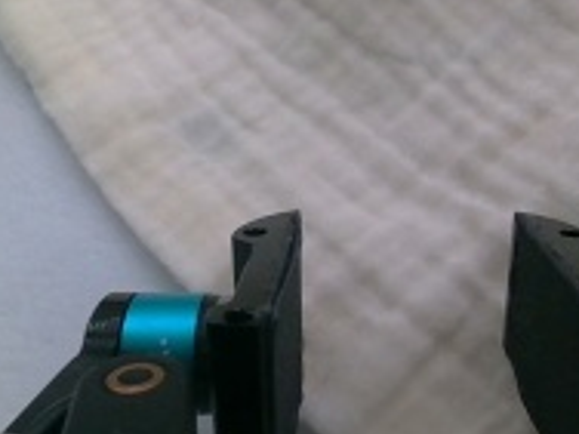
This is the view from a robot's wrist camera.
Prompt: Which is closer to the camera if you compare pixel column 254, row 232 and the cloth at column 549, row 66?
Response: pixel column 254, row 232

Prompt: Which is closer to the camera if you compare pixel column 97, row 420 and pixel column 118, row 146?
Response: pixel column 97, row 420

Prompt: Which is closer to the camera if you compare pixel column 525, row 130 and pixel column 401, row 358?
Response: pixel column 401, row 358

Prompt: Along the viewing direction, how far away is pixel column 558, row 173?
Response: 10.8 cm

Prompt: How far is the cloth at column 549, row 66 from pixel column 525, row 130?
Response: 1.8 cm

Prompt: What's the depth of pixel column 522, row 210 in this frame?
Response: 10.5 cm

Prompt: Say how far pixel column 401, row 358 is from pixel column 254, row 232.
Response: 2.8 cm

